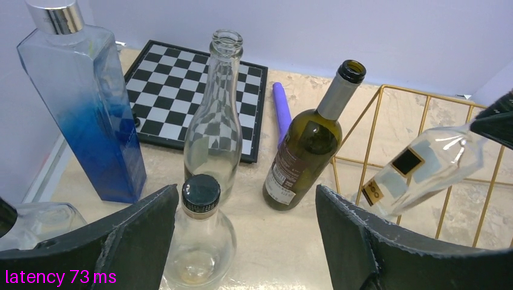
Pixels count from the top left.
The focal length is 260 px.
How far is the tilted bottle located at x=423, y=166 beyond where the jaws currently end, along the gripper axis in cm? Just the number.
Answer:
11.9
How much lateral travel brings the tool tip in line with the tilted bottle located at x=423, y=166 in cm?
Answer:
right: 21.7
